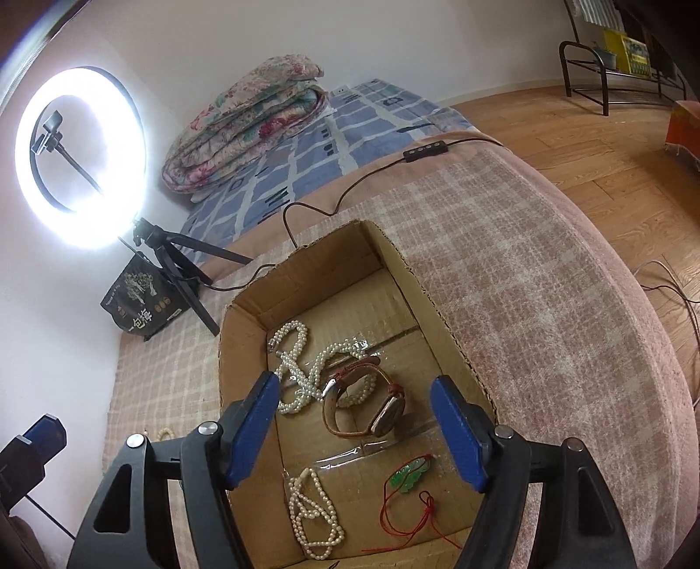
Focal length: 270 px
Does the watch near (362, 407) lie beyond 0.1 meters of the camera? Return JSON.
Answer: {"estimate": true}
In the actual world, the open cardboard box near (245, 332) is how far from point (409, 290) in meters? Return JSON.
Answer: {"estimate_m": 0.171}
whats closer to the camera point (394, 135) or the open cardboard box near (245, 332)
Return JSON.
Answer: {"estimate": "open cardboard box near (245, 332)"}
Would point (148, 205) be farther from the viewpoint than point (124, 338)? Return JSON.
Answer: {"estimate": true}
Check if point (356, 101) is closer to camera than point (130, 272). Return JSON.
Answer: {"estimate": false}
